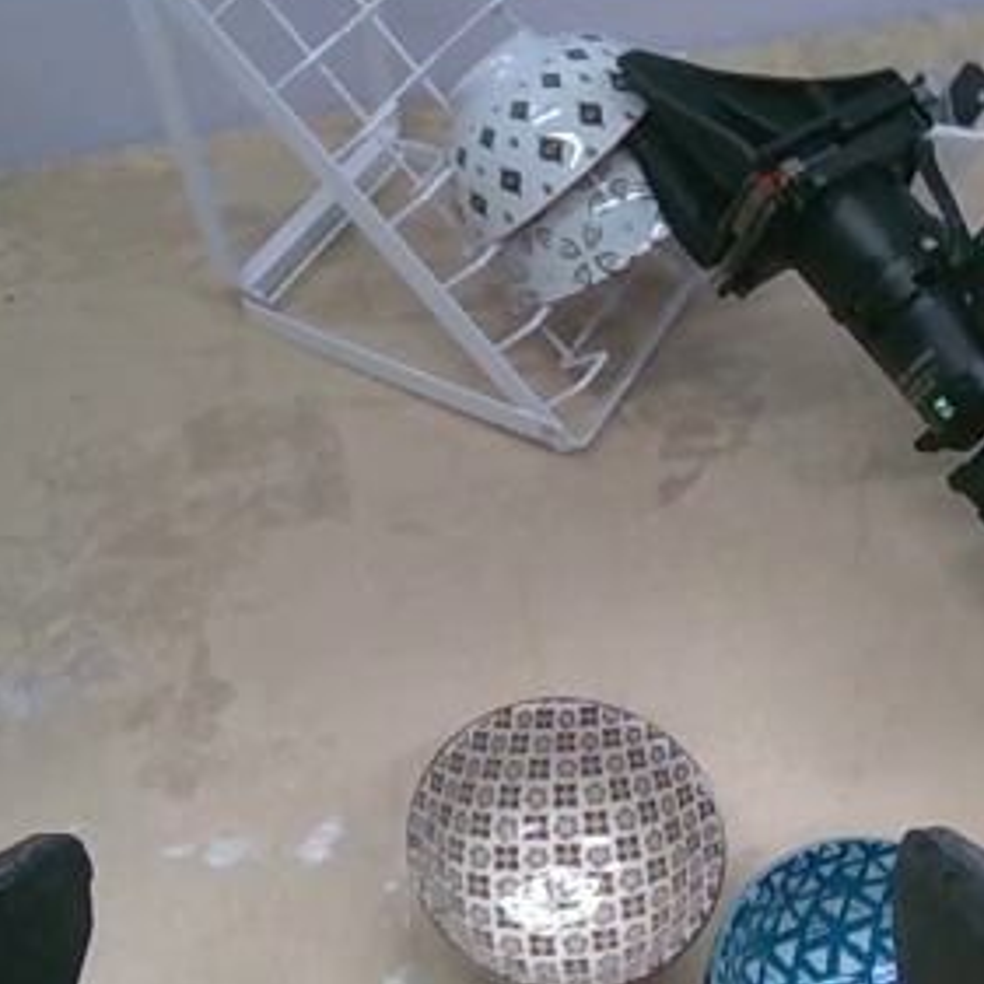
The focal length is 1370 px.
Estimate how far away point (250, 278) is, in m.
0.70
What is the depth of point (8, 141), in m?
0.75
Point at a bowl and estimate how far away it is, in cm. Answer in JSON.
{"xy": [565, 831], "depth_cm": 51.8}
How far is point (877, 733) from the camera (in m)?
0.60
